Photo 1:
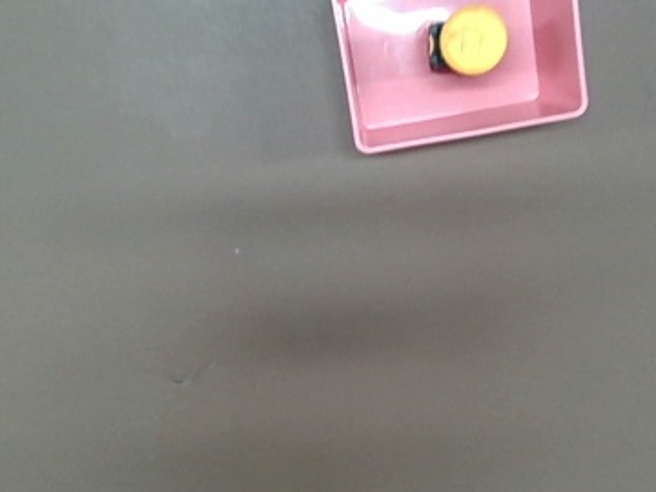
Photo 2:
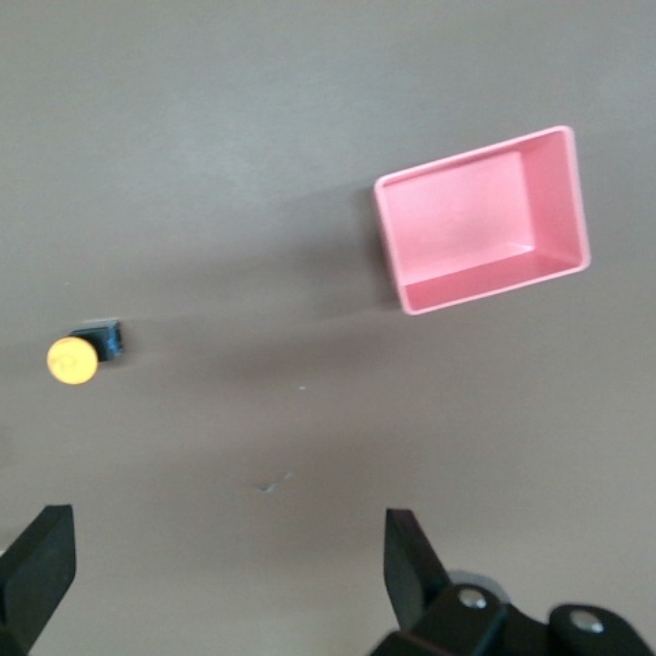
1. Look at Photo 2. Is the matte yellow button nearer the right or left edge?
left
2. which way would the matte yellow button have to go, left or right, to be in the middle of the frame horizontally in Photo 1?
left
